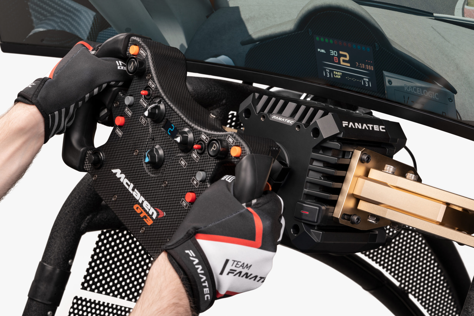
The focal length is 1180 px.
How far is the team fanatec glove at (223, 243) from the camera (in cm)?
106.6
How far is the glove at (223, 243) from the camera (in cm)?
106.6
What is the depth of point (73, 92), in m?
1.19
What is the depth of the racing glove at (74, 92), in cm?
123.1
